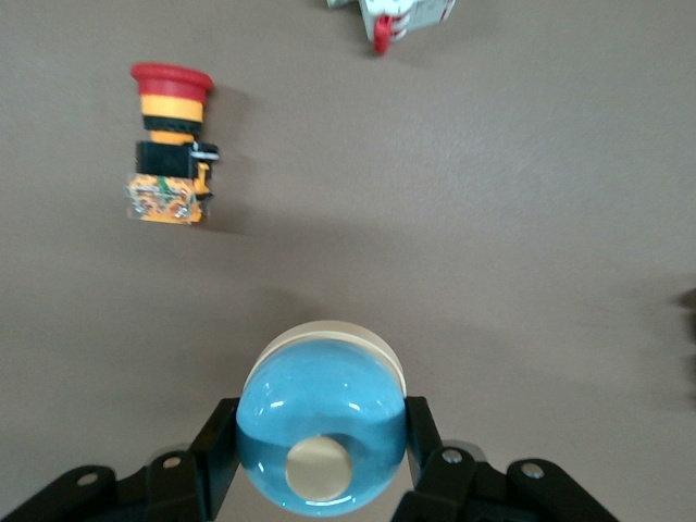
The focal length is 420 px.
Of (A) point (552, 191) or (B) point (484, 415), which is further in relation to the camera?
(B) point (484, 415)

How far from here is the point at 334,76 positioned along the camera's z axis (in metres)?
0.227

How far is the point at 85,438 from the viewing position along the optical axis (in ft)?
0.865

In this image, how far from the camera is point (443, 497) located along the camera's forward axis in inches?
3.62

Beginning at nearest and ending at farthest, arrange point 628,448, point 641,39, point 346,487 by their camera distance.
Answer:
point 346,487
point 641,39
point 628,448

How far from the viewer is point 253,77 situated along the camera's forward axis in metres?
0.229

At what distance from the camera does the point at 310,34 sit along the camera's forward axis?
0.224 m

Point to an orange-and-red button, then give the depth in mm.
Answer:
(170, 143), 209 mm

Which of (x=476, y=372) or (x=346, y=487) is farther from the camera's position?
(x=476, y=372)

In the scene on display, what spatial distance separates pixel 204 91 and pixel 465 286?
17.6 cm

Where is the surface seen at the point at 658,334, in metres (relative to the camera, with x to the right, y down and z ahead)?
(0.178, 0.041, 0.241)

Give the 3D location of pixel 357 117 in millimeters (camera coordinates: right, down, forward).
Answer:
(4, -79, 230)

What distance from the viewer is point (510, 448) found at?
0.836ft

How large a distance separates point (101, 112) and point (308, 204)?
0.416ft

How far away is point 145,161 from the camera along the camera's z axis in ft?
0.690

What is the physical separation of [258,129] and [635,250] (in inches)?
8.74

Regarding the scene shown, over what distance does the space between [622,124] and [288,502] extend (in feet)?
0.797

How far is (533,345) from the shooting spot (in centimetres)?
24.5
